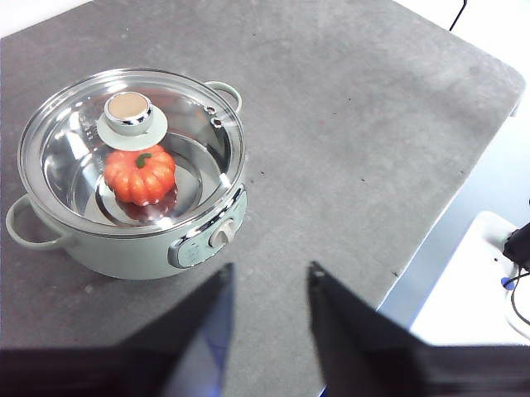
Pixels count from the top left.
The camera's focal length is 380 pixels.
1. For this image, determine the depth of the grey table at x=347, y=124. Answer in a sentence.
The camera is 67.3 centimeters from the grey table at x=347, y=124.
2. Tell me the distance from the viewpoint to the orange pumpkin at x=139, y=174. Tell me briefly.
Depth: 43.5 centimeters.
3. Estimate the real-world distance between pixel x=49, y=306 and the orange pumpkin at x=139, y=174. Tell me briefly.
roughly 19.9 centimeters
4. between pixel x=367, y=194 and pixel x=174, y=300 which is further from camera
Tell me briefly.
pixel x=367, y=194
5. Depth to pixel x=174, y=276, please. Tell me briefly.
Estimated at 49.4 centimeters.
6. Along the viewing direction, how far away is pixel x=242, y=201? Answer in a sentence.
I'd estimate 46.6 centimeters.
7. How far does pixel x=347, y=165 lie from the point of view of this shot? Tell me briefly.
Depth: 62.3 centimeters.
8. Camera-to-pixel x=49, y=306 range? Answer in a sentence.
Its depth is about 45.8 centimeters.
